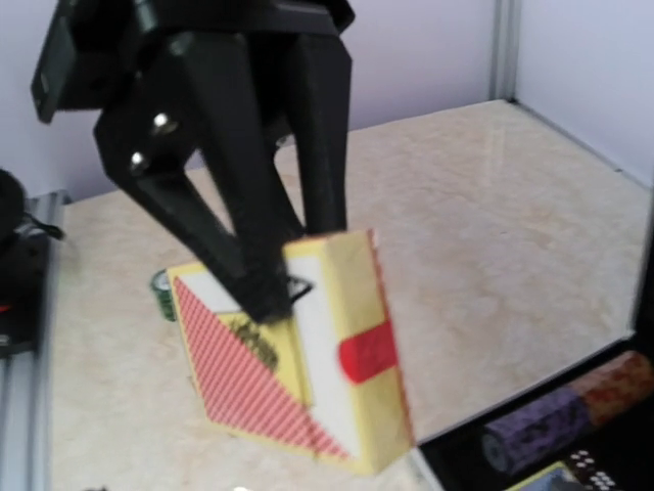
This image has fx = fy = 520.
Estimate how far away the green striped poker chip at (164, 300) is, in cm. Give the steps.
Real size ≈ 4.7 cm
Edges: (156, 273), (171, 320)
Size in pixels = √((171 - 156)² + (320 - 273)²) = 49 px
Depth = focal length · real size / size in pixels = 520 · 4.7 / 49 = 49.9 cm
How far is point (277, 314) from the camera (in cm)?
14.2
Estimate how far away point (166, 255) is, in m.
0.567
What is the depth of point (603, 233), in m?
0.533
